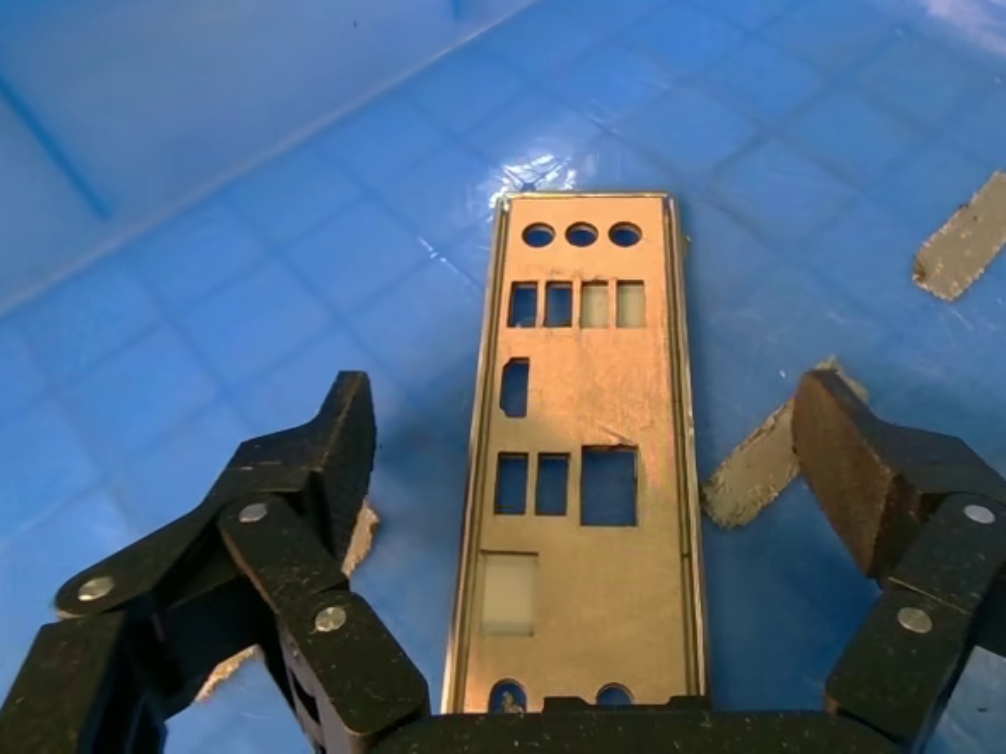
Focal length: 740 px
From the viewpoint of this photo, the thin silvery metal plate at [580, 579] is 16.4cm away.
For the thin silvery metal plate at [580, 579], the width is 5.3cm.
